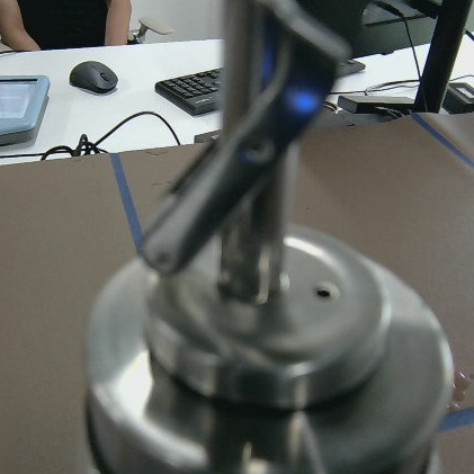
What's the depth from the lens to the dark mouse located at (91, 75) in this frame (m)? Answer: 1.006 m
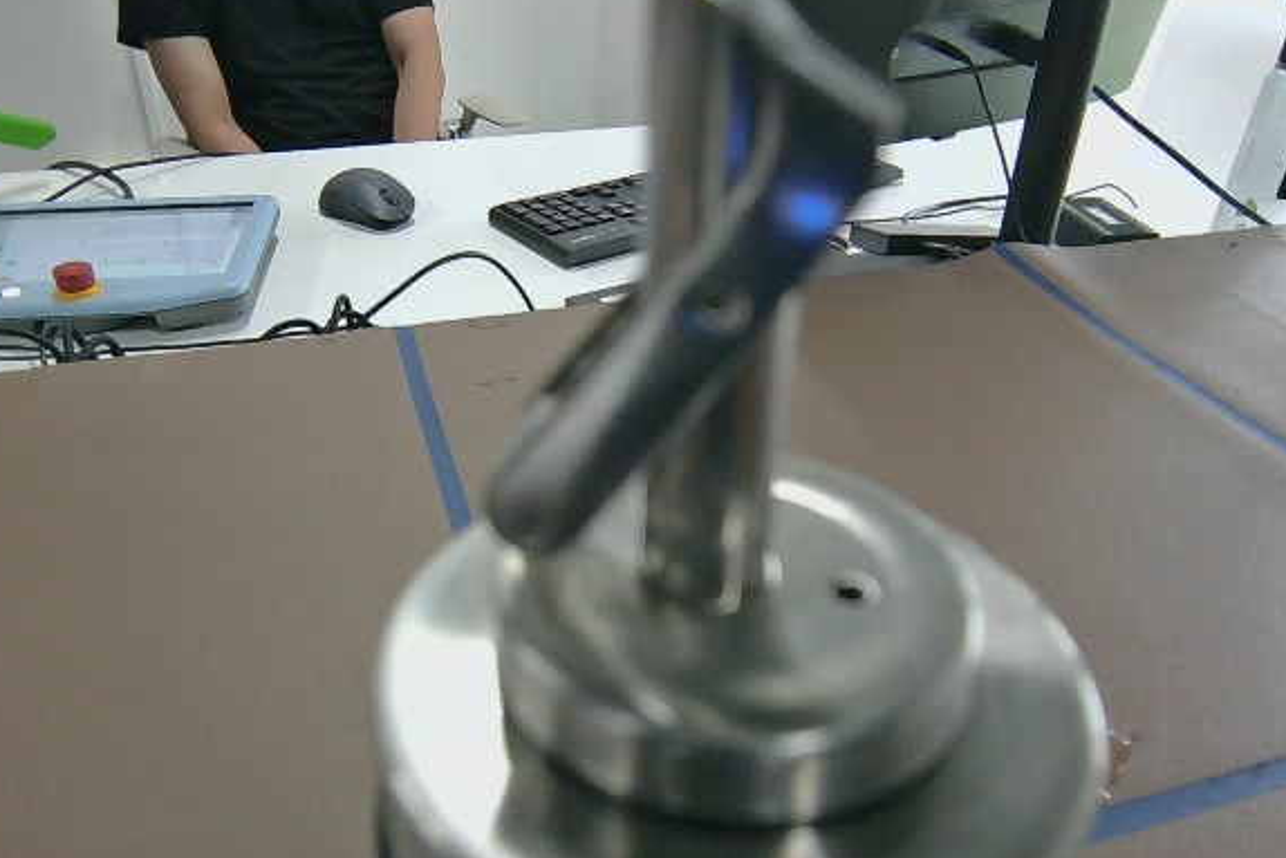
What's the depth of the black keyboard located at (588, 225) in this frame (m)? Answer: 0.964 m
